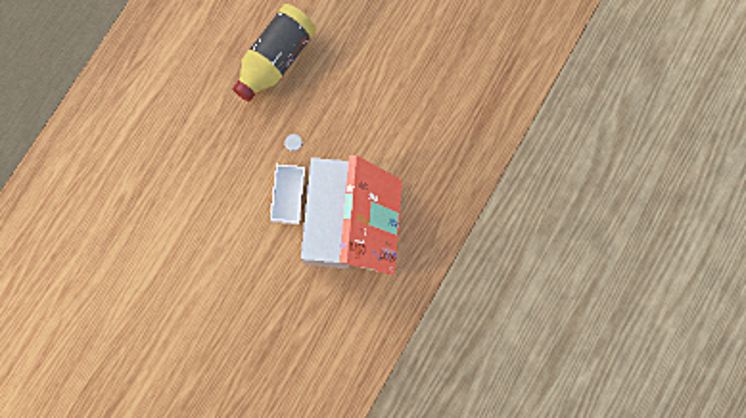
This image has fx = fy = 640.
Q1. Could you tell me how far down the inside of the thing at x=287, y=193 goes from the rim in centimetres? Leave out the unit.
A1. 2

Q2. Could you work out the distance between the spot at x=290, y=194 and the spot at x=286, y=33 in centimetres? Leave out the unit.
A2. 22

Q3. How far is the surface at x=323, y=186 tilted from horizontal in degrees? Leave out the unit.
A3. 0

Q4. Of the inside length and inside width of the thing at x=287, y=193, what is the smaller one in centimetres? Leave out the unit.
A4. 4

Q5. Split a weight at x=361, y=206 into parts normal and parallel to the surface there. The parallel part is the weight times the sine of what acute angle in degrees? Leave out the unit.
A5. 59

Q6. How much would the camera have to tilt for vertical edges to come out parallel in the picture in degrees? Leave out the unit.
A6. 80

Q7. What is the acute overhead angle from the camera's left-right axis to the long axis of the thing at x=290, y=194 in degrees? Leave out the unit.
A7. 85

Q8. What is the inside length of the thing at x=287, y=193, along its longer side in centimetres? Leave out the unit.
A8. 7

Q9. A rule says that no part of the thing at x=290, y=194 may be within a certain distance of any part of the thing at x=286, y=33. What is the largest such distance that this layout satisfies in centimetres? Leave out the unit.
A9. 9

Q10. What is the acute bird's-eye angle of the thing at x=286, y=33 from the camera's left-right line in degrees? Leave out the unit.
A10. 55

